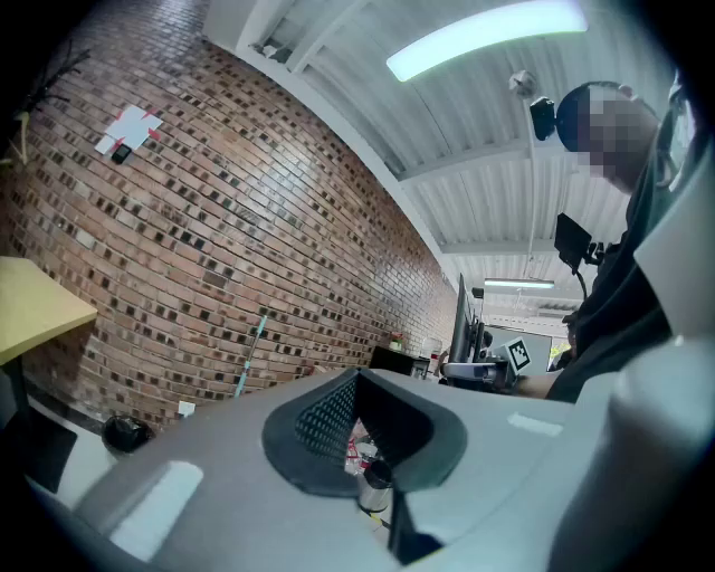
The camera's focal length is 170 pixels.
How much distance separates the camera from the mop @ 247,362?
Answer: Roughly 0.75 m.
How much distance separates the camera from pixel 384,288?
Answer: Roughly 1.58 m.
How much distance separates the camera from pixel 453,182?
Answer: Roughly 1.60 m.
How much distance separates the camera from pixel 463,217?
Answer: Roughly 2.03 m.
